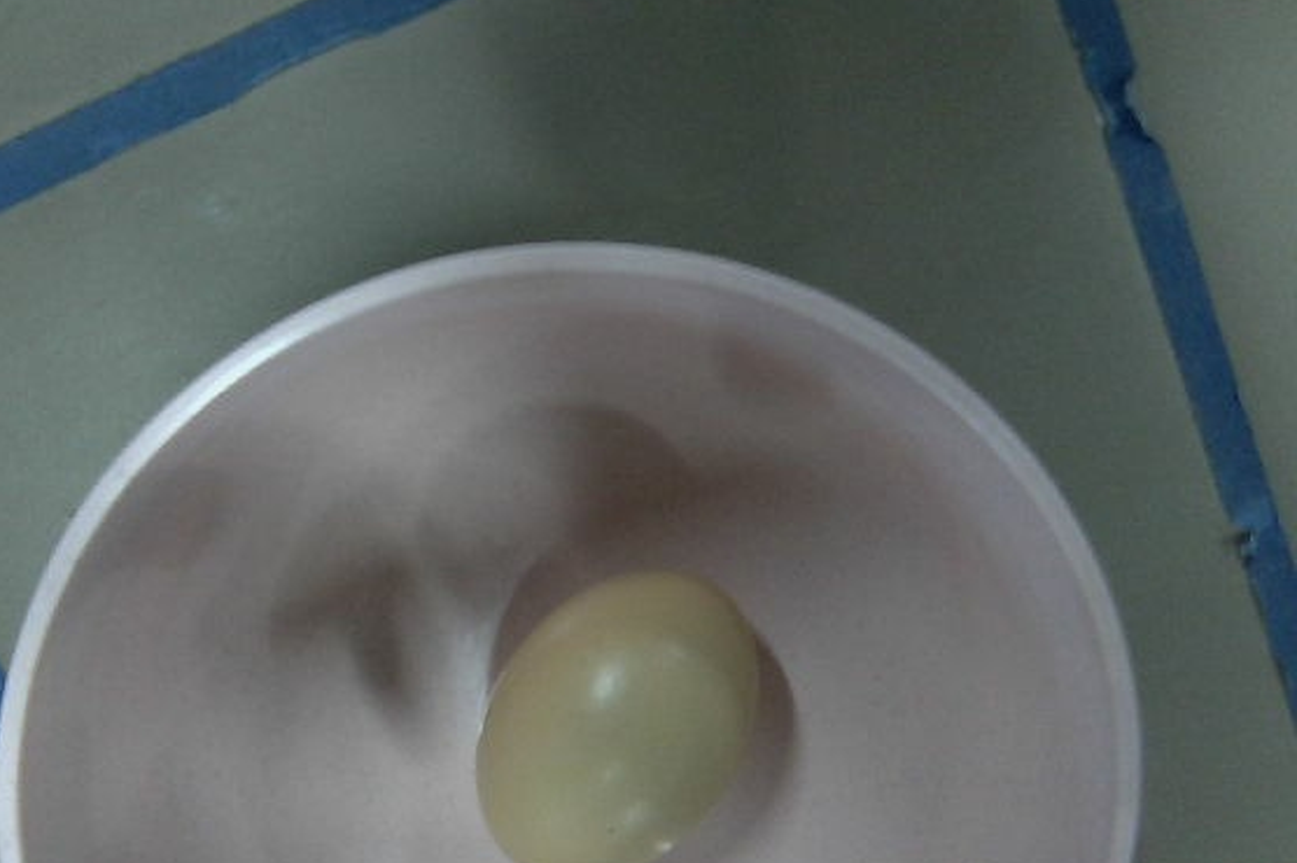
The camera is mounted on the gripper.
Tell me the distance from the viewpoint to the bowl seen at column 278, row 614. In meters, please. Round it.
0.19 meters
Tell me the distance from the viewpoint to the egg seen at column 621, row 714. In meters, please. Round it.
0.17 meters
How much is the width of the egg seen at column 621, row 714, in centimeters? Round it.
6 centimeters
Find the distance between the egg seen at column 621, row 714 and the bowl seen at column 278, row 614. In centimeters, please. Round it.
6 centimeters
